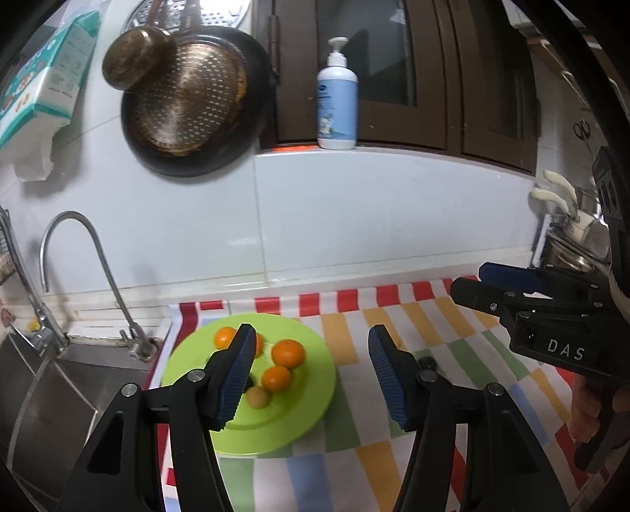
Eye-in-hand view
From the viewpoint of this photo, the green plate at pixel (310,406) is 23 centimetres away.
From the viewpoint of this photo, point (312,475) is 17 centimetres away.
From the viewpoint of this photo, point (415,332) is 33 centimetres away.
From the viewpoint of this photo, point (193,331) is 35 centimetres away.
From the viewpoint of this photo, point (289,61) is 28 centimetres away.
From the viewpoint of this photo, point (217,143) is 25 centimetres away.
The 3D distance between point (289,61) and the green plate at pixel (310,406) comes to 48 centimetres.
